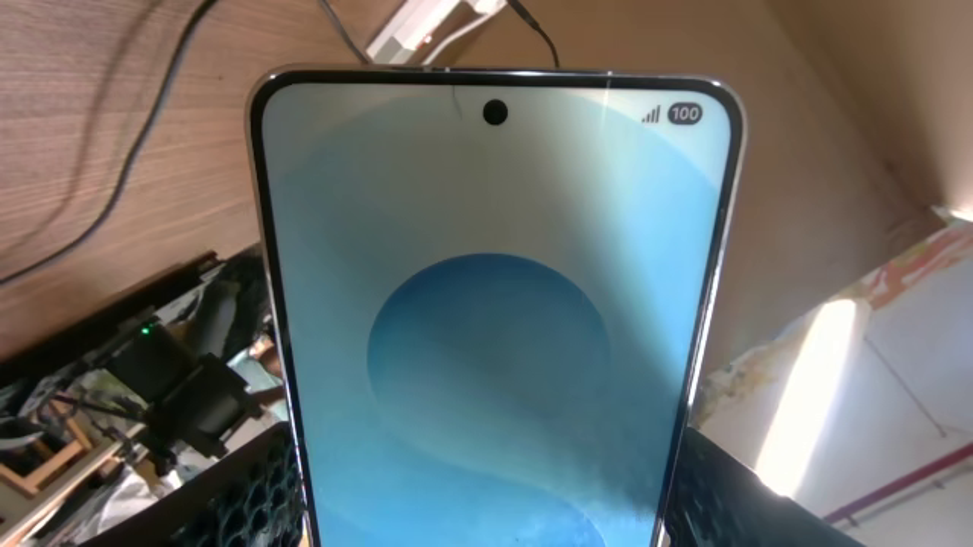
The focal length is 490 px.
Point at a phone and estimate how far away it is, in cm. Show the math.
Pixel: (494, 204)
Edges: (274, 307), (709, 307)
Size in the image = 709 - 274 = 435 px
True size ≈ 6.9 cm
Distance = focal length * true size / size in the image = 490 * 6.9 / 435 = 7.8 cm
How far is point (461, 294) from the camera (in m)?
0.079
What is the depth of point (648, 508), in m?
0.092
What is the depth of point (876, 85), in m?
0.682
